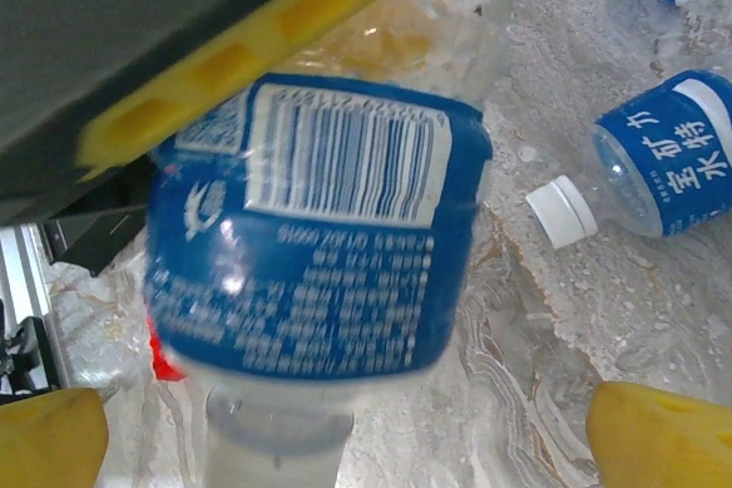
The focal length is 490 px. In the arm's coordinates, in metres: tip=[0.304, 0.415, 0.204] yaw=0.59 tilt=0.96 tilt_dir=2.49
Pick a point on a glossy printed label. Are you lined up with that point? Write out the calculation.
Glossy printed label: at (317, 249)
Going straight down, the gripper lands at: (348, 409)
Gap right in the picture ≈ 0.015 m (as if seen from straight overhead; perspective puts the point's pixel left of the landing spot)
Gap up in the picture ≈ 0.014 m
Picture right, in the arm's axes = (cos(yaw), sin(yaw)) = (cos(0.59), sin(0.59)) = (0.831, 0.556)
Picture up, in the arm's axes = (-sin(yaw), cos(yaw)) = (-0.556, 0.831)
Move = gap right × picture right + gap up × picture up = 0.015 × (0.831, 0.556) + 0.014 × (-0.556, 0.831) = (0.005, 0.020) m
Goal = tip + move = (0.304, 0.415) + (0.005, 0.020) = (0.309, 0.435) m
Distance to move = √(0.005² + 0.020²) = 0.021 m
Lined up (within 0.02 m)? 0.021 ≥ 0.02, so no
